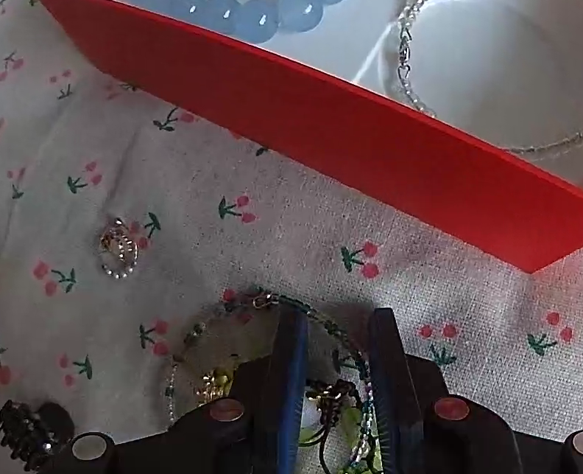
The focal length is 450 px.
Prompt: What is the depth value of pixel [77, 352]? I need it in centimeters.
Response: 13.2 centimeters.

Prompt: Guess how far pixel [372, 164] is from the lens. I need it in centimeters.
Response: 10.5 centimeters.

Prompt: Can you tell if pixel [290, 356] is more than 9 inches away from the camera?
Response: Nope.

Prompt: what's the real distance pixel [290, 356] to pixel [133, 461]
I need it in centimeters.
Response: 4.1 centimeters.

